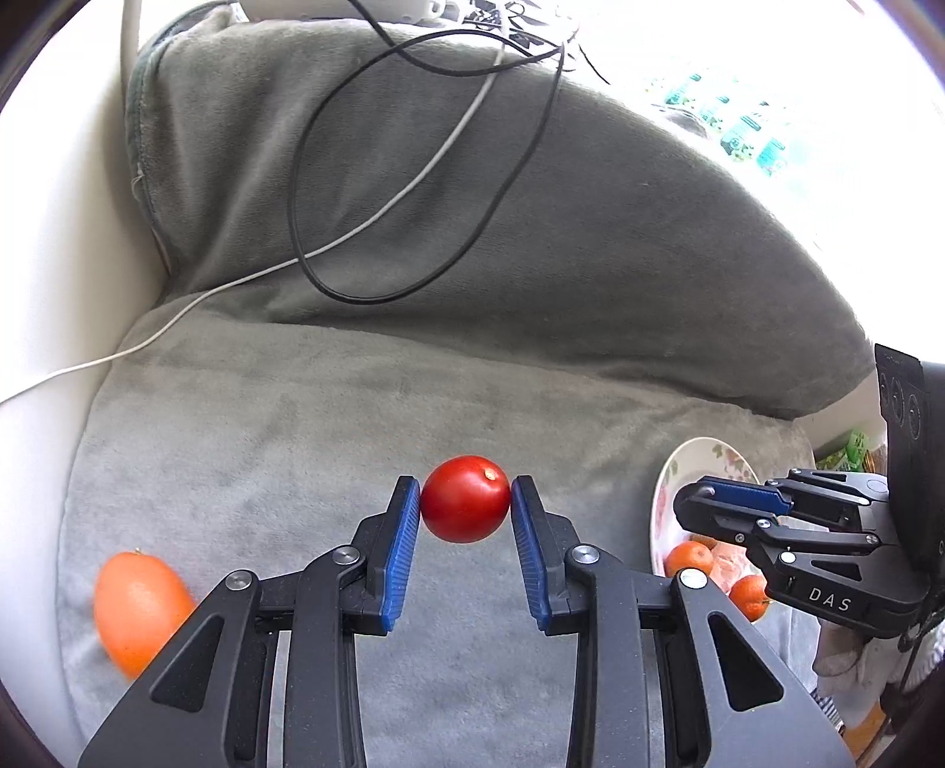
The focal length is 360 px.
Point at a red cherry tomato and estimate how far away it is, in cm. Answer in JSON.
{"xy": [467, 494], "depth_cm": 11.1}
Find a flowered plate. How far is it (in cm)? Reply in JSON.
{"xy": [700, 457], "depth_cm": 25.4}
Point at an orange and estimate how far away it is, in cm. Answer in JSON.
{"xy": [690, 553], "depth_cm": 20.1}
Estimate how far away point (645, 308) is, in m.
0.252
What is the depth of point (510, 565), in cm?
19.8
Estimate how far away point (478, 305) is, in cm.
24.7
